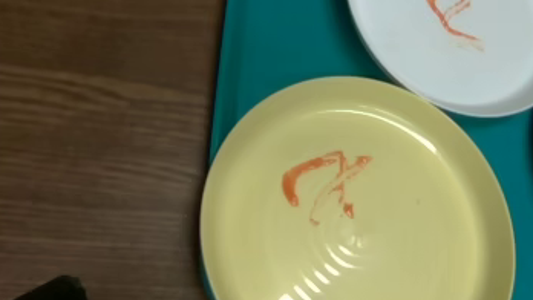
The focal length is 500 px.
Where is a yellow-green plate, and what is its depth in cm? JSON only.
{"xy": [359, 231], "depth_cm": 29.3}
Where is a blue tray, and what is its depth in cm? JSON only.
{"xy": [290, 43], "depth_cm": 33.6}
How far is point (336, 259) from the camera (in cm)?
28.4
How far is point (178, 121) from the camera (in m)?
0.299
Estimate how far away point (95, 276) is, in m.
0.260
